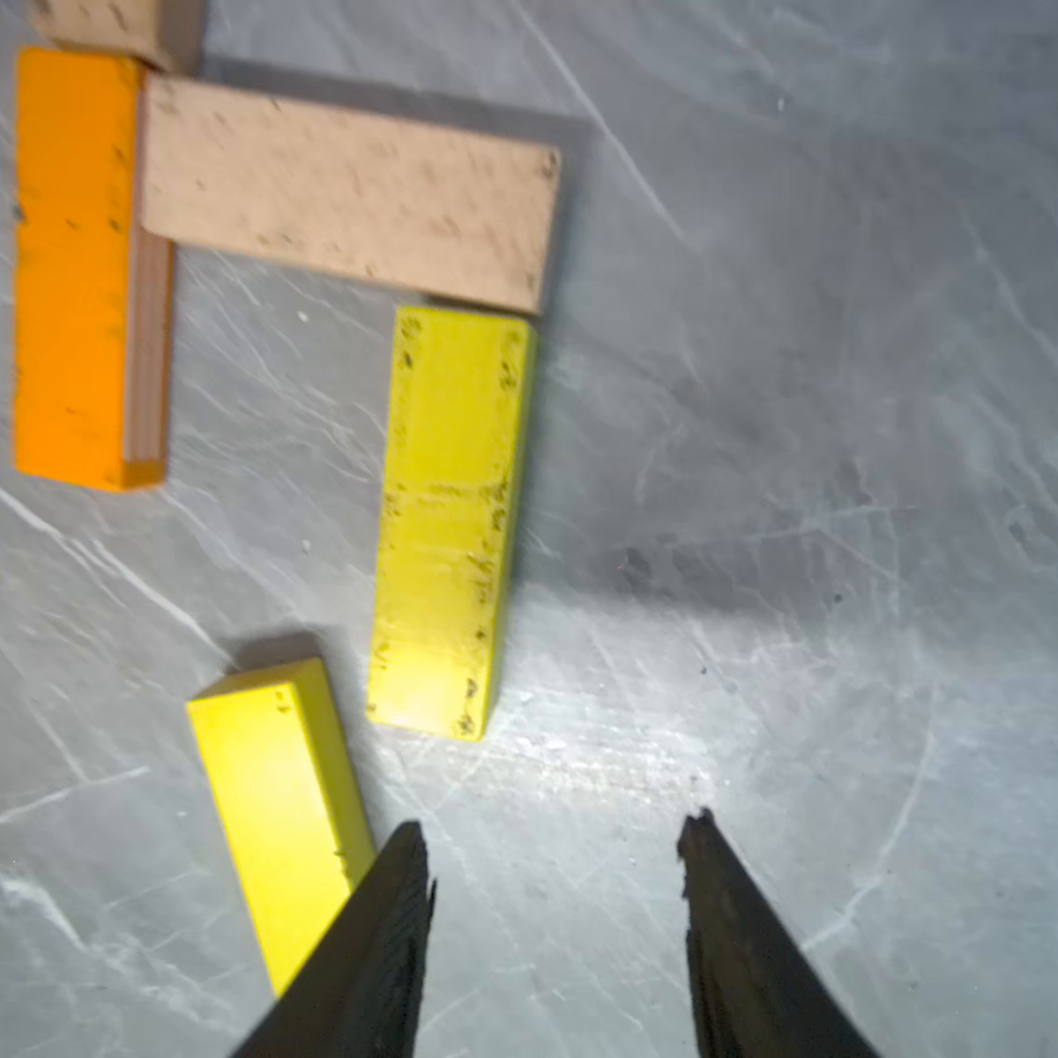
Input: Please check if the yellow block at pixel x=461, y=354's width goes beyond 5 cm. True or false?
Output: false
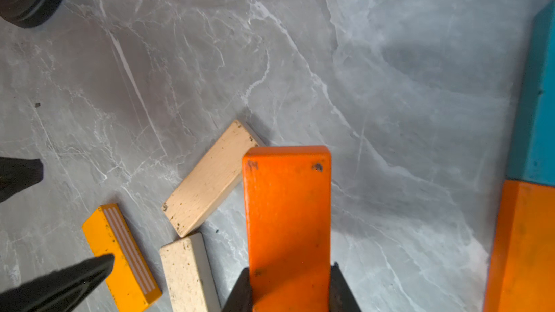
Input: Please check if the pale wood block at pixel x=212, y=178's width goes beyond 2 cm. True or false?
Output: true
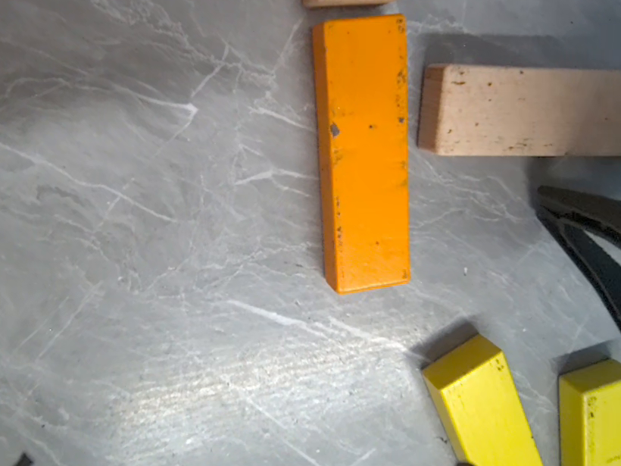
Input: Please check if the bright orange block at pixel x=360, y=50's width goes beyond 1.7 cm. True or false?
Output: true
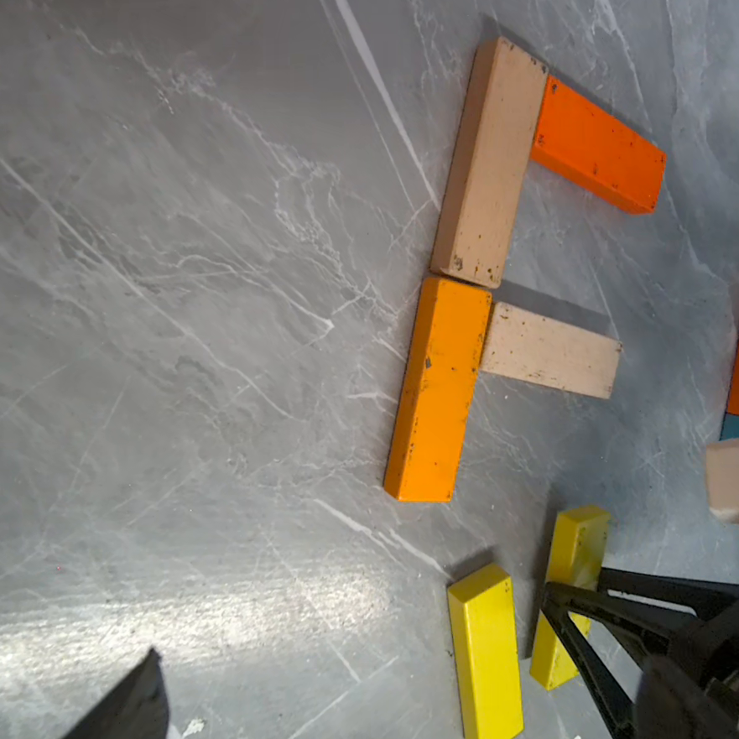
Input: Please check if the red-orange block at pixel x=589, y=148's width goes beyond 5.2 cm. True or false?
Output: false
